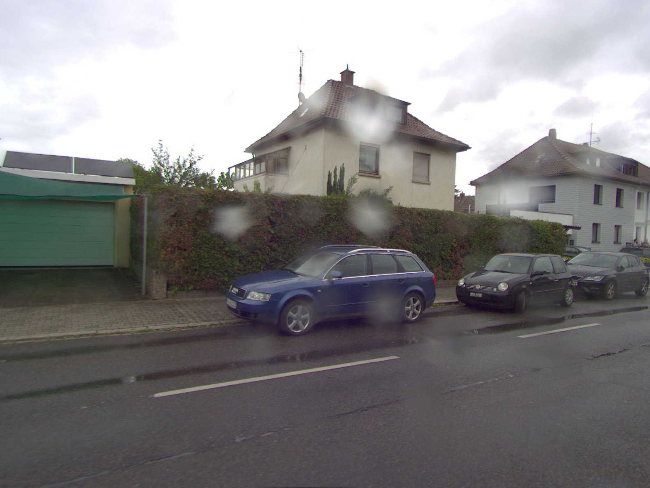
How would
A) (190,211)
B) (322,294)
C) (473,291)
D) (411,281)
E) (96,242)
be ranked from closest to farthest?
(322,294)
(411,281)
(190,211)
(473,291)
(96,242)

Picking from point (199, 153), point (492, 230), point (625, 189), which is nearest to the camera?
point (492, 230)

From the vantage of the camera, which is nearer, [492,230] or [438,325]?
[438,325]

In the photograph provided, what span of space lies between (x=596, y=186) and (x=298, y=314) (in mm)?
33663

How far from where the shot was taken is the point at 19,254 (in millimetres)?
11845

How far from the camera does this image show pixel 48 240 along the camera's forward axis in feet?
40.2

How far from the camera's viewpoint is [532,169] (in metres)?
32.8

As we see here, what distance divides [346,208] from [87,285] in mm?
6986

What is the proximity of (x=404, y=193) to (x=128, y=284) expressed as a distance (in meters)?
14.7

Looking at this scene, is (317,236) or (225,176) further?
(225,176)

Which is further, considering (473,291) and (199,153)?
(199,153)

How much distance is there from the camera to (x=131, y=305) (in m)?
8.12

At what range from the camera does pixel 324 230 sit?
36.6ft

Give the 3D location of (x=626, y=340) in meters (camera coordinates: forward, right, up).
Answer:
(6.94, 5.07, -1.57)

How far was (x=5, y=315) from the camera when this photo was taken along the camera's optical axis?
672 cm

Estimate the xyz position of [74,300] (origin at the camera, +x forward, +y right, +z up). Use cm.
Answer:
(823, -528, -114)

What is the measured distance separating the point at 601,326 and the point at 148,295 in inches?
381

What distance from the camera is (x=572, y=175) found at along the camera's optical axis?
1191 inches

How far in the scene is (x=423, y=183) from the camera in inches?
855

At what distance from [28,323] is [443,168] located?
20.5m

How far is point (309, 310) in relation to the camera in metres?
6.86

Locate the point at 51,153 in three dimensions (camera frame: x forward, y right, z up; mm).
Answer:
(12581, -8818, 2790)

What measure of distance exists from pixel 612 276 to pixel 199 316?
1278 centimetres
